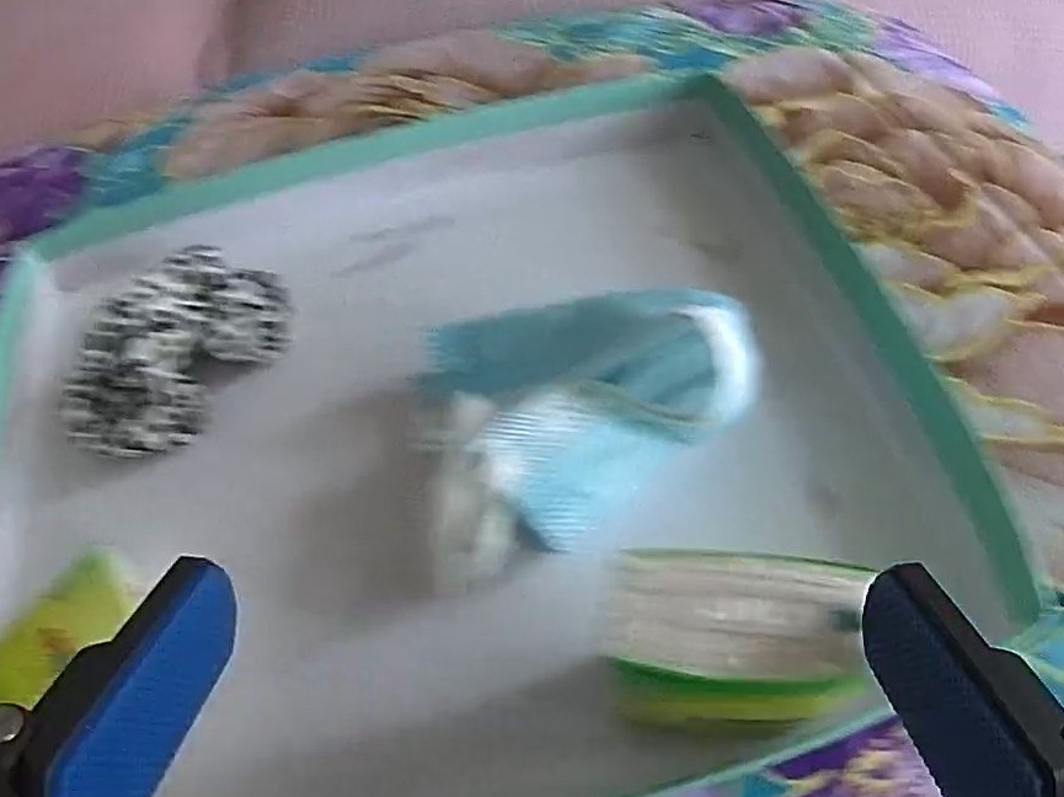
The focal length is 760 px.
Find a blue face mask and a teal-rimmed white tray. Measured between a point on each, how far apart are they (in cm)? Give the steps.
Blue face mask: at (592, 385), depth ≈ 16.8 cm
Teal-rimmed white tray: at (869, 295), depth ≈ 20.8 cm
Gap in the image plane ≈ 8.8 cm
Depth gap = 20.8 − 16.8 = 4.0 cm
Total distance = √(gap in the image plane² + depth gap²) = √(8.8² + 4.0²) = 9.7 cm
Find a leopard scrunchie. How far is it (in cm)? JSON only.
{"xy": [172, 348], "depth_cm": 20.7}
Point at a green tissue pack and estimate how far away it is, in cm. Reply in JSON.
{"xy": [55, 632], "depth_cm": 16.0}
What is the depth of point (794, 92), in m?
0.309
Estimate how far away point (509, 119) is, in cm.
27.5
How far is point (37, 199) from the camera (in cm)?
32.4
